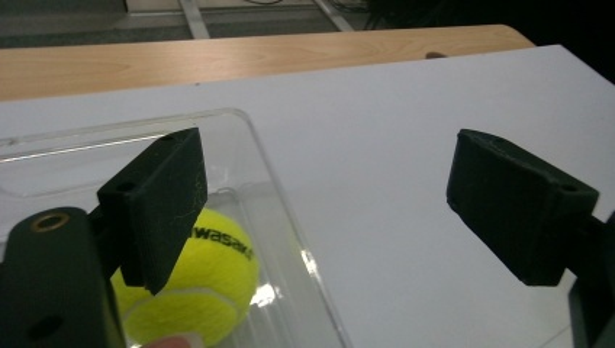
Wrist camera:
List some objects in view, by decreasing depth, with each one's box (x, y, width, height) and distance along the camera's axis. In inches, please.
1. clear plastic container: [0, 109, 351, 239]; 7.5 in
2. yellow tennis ball: [112, 209, 146, 138]; 5.0 in

